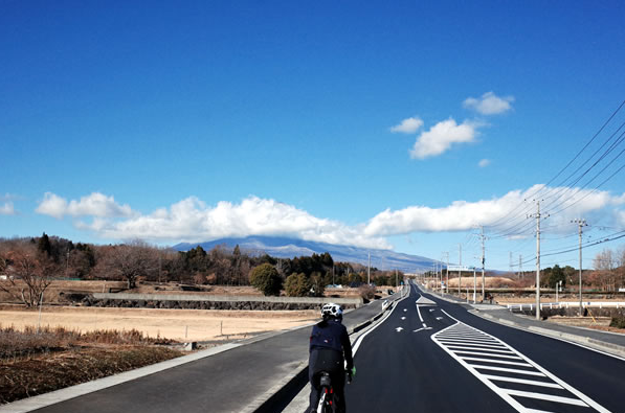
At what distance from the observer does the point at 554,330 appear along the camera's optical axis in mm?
31362

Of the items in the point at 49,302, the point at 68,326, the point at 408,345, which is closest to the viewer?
the point at 408,345

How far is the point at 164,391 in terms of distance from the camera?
9.50 m

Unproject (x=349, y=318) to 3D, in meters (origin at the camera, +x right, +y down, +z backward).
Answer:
(2.93, 9.05, -42.65)

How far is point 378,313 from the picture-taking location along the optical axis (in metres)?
52.7

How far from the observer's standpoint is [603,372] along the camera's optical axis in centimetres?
1418

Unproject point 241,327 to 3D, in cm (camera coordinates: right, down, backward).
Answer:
(-549, 939, -4062)

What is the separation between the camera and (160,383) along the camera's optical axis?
10.3 m

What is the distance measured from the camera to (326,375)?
611 cm

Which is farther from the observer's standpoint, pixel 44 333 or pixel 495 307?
pixel 495 307

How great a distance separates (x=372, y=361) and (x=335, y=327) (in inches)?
413

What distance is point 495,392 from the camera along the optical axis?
10604mm

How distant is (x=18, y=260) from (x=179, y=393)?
7044cm

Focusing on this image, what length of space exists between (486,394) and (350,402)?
9.08 feet

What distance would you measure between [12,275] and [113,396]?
234ft

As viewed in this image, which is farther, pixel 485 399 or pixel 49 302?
pixel 49 302

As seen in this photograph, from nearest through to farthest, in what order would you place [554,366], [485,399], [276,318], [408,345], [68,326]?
[485,399]
[554,366]
[408,345]
[68,326]
[276,318]

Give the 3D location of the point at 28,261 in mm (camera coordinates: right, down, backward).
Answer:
(-35903, 7073, -66331)

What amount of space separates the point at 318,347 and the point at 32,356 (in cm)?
1162

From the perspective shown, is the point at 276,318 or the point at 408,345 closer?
the point at 408,345

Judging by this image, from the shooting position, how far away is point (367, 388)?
11251 mm

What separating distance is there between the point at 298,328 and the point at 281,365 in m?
15.2

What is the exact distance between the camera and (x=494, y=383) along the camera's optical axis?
38.7ft
